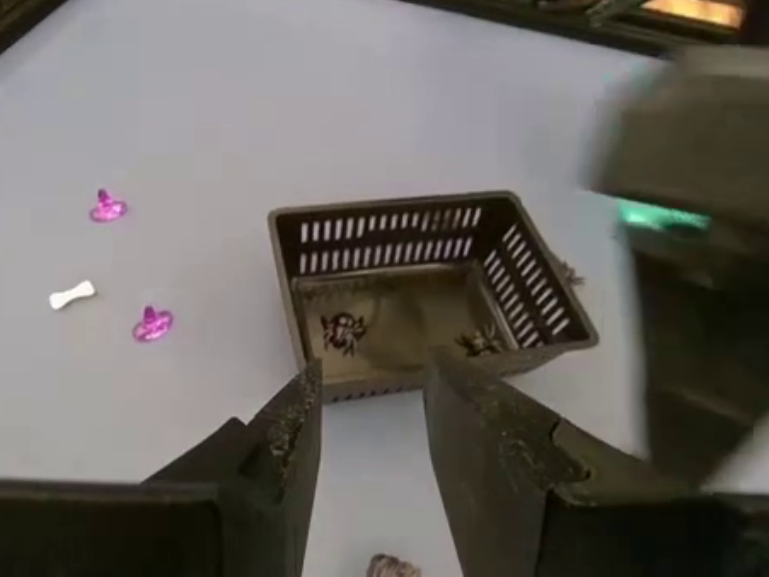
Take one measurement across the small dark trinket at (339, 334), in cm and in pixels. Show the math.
Actual span ≈ 2.5 cm
Endpoints: (325, 337), (365, 331)
Span in pixels = sqrt((365 - 325)^2 + (337 - 331)^2) = 40 px
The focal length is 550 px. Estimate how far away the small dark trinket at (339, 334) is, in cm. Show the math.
Depth = focal length * actual span / span in pixels = 550 * 2.5 / 40 = 34.4 cm
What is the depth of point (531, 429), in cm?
7.1
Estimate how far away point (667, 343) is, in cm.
13.1
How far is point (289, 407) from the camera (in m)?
0.077
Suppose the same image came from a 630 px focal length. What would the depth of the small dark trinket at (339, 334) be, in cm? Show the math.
Depth = focal length * actual span / span in pixels = 630 * 2.5 / 40 = 39.4 cm
